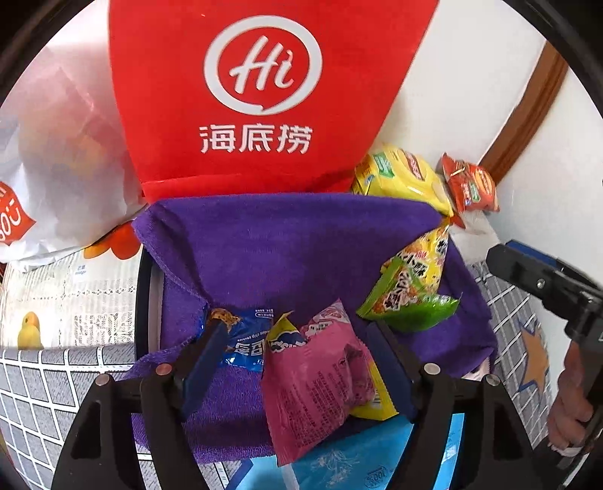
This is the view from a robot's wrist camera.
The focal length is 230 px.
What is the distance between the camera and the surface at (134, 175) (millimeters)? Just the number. 190
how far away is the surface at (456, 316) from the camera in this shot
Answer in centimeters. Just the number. 21.4
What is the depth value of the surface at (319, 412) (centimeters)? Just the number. 10.4
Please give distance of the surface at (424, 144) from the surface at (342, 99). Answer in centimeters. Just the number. 29.2
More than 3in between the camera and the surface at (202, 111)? Yes
